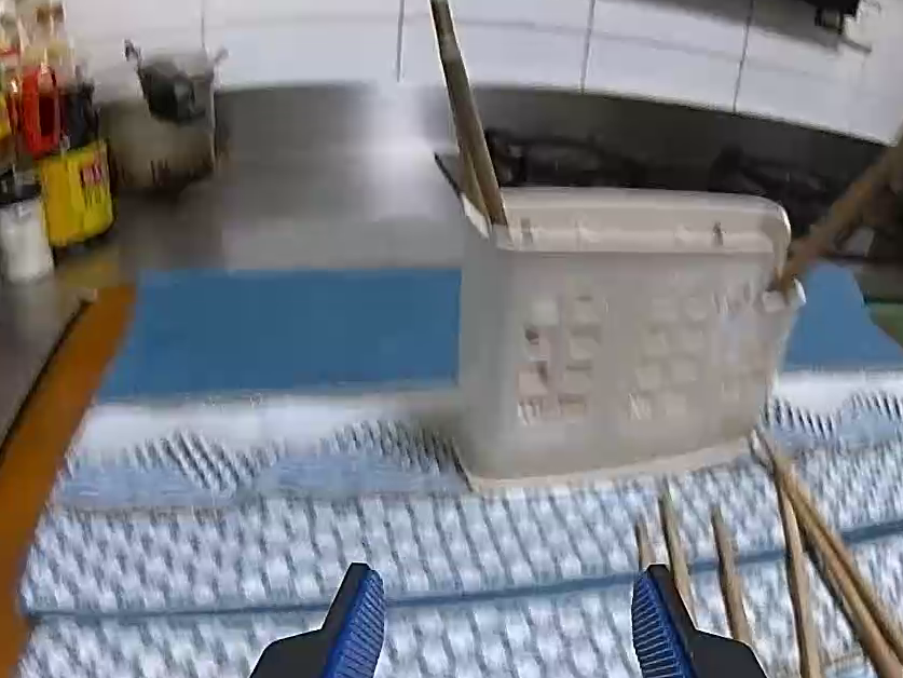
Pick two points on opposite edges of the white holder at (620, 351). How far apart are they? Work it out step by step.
True span ≈ 15.8 cm
Edges: (624, 475), (631, 190)
Span in pixels = √((631 - 624)² + (475 - 190)²) = 285 px
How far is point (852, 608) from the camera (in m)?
0.299
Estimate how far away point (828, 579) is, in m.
0.320
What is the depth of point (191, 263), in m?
0.615
